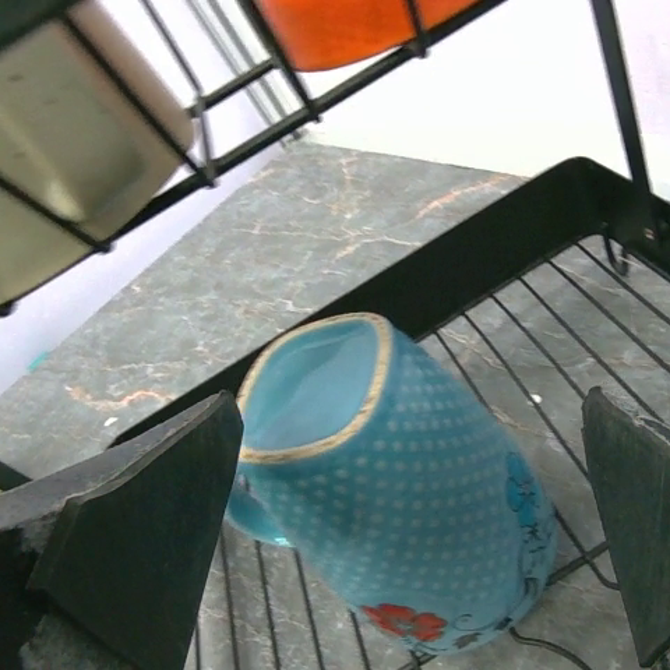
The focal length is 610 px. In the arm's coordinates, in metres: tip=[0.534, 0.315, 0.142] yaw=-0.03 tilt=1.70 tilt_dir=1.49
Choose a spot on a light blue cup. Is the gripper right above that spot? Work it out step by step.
Light blue cup: at (387, 485)
Going straight down, the gripper lands at: (428, 435)
Gap right in the picture: about -0.012 m
Gap up in the picture: about -0.010 m
Picture right, in the arm's axes = (cos(yaw), sin(yaw)) = (cos(-0.03), sin(-0.03)) = (1.000, -0.030)
Picture up, in the arm's axes = (-sin(yaw), cos(yaw)) = (0.030, 1.000)
Move = gap right * picture right + gap up * picture up = -0.012 * (1.000, -0.030) + (-0.010) * (0.030, 1.000) = (-0.012, -0.010) m
Goal = tip + move = (0.534, 0.315) + (-0.012, -0.010) = (0.522, 0.305) m
Distance to move = sqrt((-0.012)^2 + (-0.010)^2) = 0.016 m
Lined up (within 0.02 m)? 0.016 < 0.02, so yes
